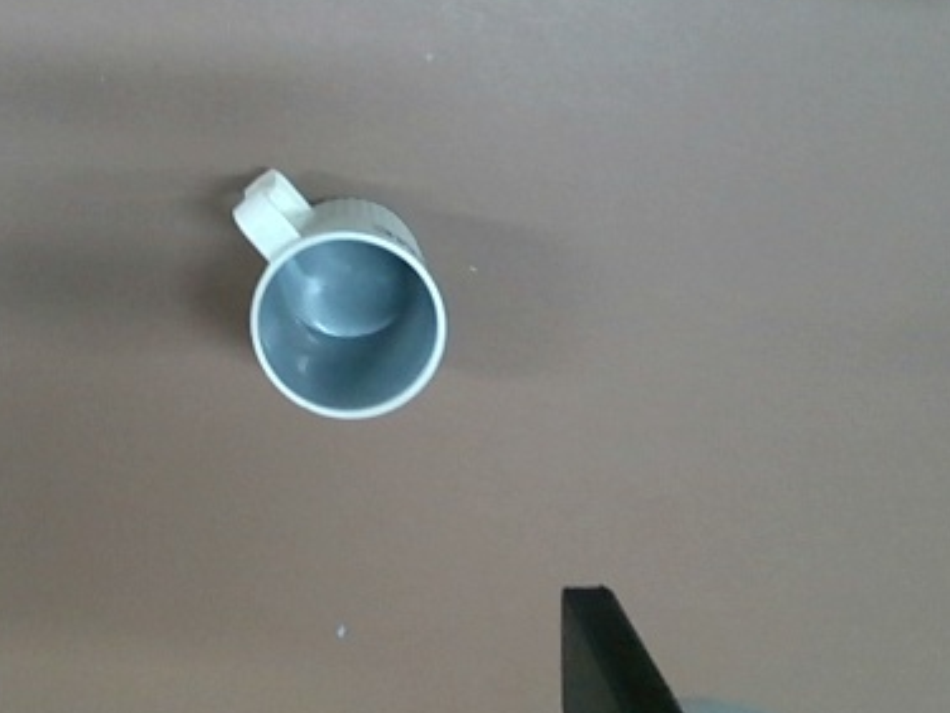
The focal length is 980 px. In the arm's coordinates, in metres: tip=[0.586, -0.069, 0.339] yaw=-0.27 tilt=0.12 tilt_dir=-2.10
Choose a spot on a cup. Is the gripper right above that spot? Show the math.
Cup: at (347, 317)
Going straight down, the gripper lands at: (334, 210)
Offset right in the image ≈ 0.007 m
Offset up in the image ≈ -0.057 m
Image right, in the arm's axes = (cos(yaw), sin(yaw)) = (cos(-0.27), sin(-0.27)) = (0.964, -0.267)
Image up, in the arm's axes = (-sin(yaw), cos(yaw)) = (0.267, 0.964)
Move = offset right × image right + offset up × image up = 0.007 × (0.964, -0.267) + (-0.057) × (0.267, 0.964) = (-0.008, -0.057) m
New position = tip + move = (0.586, -0.069) + (-0.008, -0.057) = (0.578, -0.126) m
Distance to move = √((-0.008)² + (-0.057)²) = 0.058 m
Lined up (within 0.02 m)? 0.058 ≥ 0.02, so no
